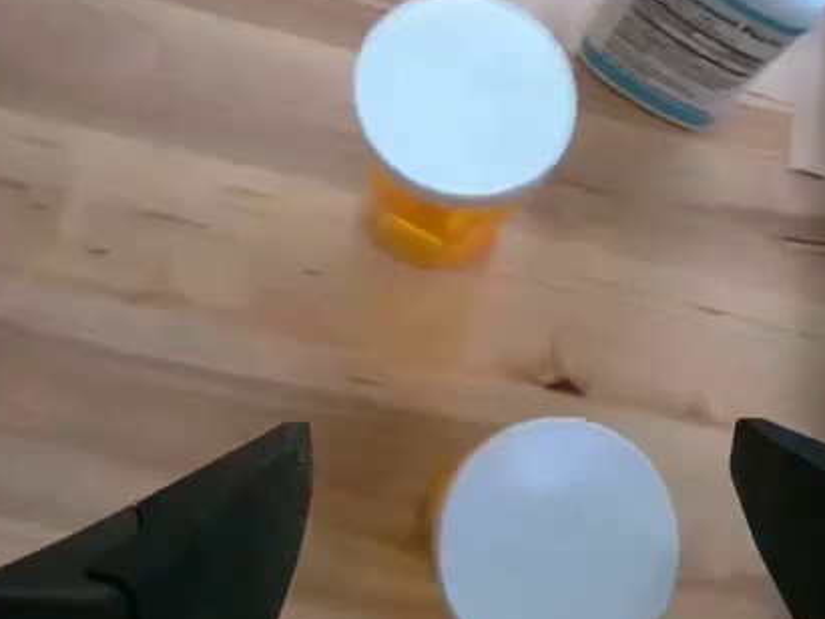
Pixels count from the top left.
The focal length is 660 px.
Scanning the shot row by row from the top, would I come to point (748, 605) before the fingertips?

no

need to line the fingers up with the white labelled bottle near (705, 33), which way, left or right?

right

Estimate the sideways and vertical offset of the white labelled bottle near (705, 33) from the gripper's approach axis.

5.0 centimetres right and 6.9 centimetres up

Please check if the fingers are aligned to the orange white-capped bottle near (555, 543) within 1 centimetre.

no

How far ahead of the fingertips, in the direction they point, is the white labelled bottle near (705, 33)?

8.9 centimetres

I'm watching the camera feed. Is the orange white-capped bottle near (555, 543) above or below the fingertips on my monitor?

below

